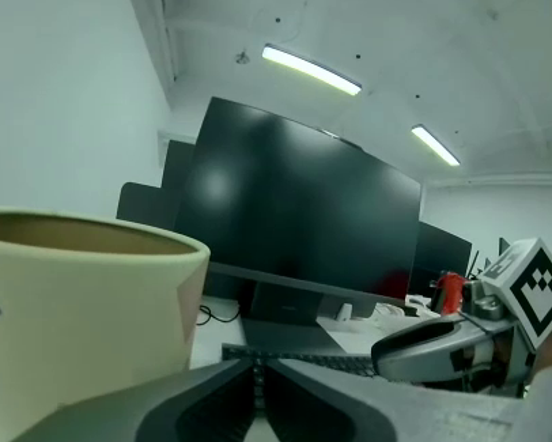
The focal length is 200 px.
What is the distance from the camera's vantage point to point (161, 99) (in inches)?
89.93

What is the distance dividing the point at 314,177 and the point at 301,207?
0.067 meters

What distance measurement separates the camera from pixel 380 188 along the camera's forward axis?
44.5 centimetres

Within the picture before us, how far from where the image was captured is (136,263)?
0.202 ft

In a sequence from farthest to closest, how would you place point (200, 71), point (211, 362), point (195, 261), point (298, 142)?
point (200, 71)
point (298, 142)
point (211, 362)
point (195, 261)

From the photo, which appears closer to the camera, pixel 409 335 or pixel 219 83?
pixel 409 335

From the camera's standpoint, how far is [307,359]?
0.286 m

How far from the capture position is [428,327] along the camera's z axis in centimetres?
18.4

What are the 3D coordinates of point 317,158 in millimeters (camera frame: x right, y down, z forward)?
(81, -124, 404)

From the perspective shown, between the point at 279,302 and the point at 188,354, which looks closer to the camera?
the point at 188,354

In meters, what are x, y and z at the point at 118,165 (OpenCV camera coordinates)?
(-1.448, -0.583, 1.621)

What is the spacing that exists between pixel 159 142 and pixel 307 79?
88.84 inches

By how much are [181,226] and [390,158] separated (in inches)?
169.17

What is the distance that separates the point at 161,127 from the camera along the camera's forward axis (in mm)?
2514

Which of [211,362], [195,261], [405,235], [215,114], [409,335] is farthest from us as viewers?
[405,235]

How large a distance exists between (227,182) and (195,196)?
60mm

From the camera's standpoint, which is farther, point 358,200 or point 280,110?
point 280,110

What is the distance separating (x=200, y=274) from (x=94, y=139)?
179.4cm

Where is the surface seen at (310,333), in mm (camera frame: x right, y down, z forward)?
(82, 248, 410)

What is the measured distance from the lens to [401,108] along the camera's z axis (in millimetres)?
2752

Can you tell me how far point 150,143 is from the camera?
228.8cm

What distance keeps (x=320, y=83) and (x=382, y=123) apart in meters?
1.210

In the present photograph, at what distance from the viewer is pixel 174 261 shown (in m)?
0.079
